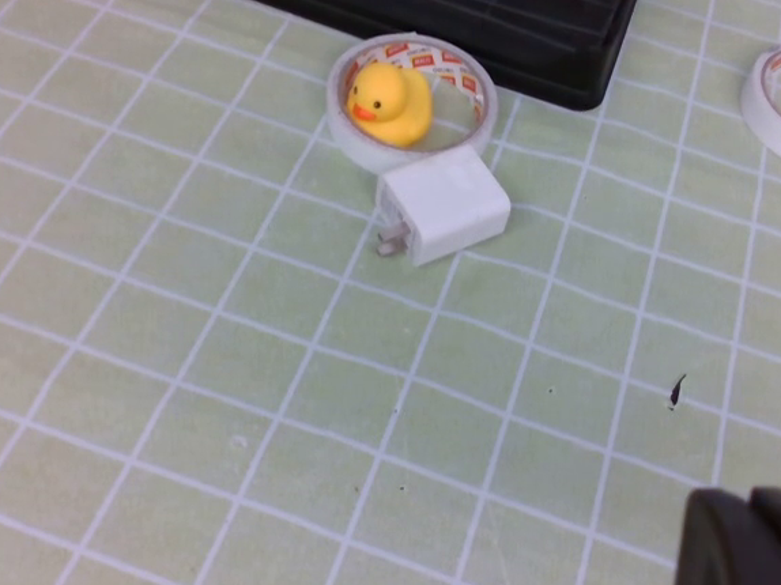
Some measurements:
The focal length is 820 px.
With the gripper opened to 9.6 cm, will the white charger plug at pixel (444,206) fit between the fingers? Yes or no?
Yes
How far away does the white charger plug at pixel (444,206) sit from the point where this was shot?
About 39.9 cm
